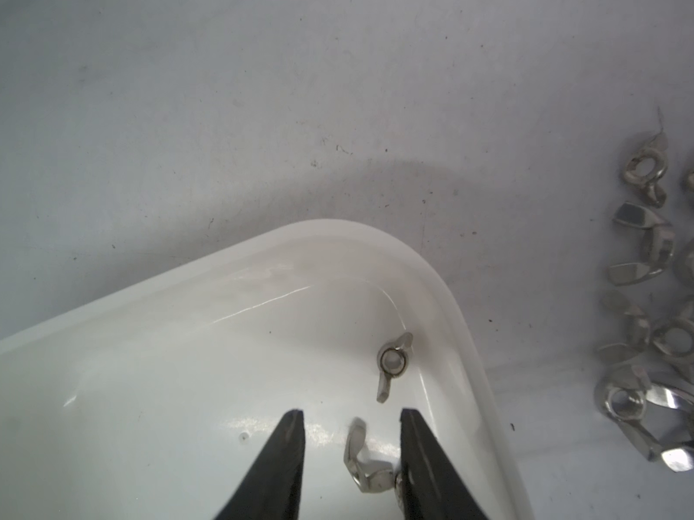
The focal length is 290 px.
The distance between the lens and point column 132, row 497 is 17.0cm.
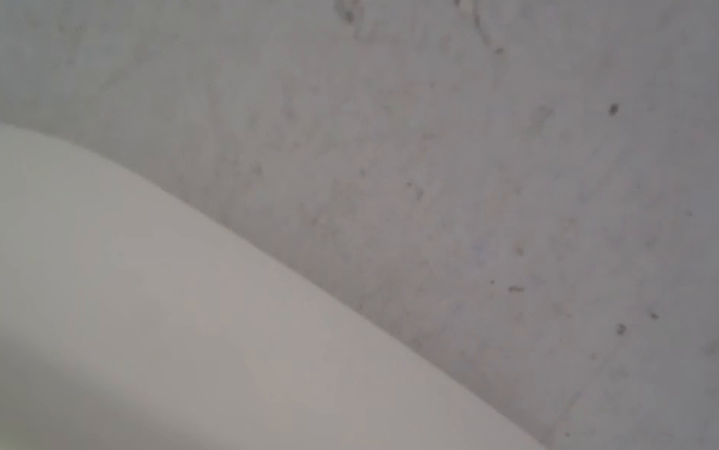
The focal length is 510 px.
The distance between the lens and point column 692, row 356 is 8.8cm.
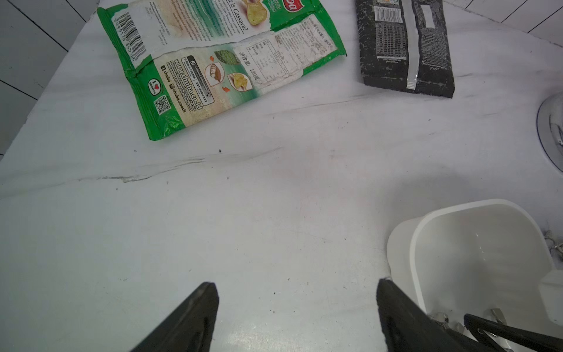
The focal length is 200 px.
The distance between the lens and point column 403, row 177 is 27.7cm.
